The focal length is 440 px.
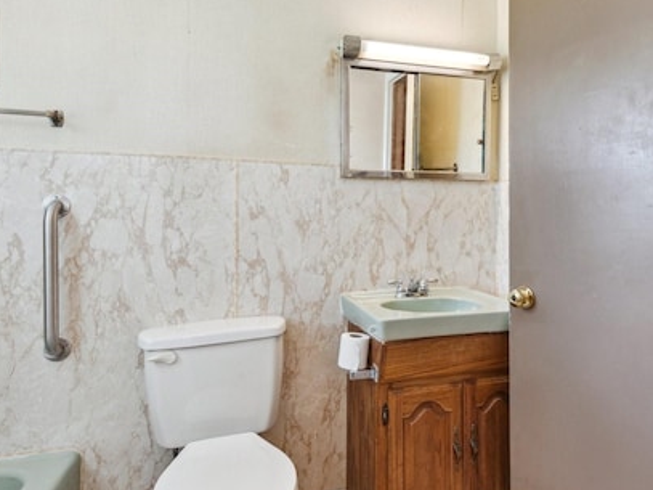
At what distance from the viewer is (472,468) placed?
1.59 meters

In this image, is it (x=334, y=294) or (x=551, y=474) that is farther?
(x=334, y=294)

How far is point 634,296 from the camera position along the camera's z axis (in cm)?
101

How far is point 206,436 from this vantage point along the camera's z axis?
5.22 ft

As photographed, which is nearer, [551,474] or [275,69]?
[551,474]

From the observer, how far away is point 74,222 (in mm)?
1659

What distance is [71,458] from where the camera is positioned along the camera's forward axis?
165 cm

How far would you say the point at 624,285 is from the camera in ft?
3.40

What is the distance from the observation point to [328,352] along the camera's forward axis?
1877mm

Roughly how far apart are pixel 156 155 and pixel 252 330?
2.41ft

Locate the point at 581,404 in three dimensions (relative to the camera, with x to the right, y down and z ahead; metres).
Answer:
(0.70, 0.44, 1.16)

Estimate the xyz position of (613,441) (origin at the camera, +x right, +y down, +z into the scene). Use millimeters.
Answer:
(737, 500, 1077)

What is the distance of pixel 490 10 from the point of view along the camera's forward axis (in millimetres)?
1978

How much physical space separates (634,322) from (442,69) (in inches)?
52.5

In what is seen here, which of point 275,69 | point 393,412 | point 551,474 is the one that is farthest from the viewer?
point 275,69

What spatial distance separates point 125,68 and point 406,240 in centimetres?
127

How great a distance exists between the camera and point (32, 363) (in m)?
1.66

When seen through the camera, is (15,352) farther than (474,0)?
No

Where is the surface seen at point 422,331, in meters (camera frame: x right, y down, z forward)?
(0.33, 0.29, 1.47)

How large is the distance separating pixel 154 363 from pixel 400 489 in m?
0.93

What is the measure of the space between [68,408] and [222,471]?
26.7 inches

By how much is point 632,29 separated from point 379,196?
1089 mm

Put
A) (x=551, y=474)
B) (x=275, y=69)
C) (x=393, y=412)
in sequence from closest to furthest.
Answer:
(x=551, y=474) < (x=393, y=412) < (x=275, y=69)
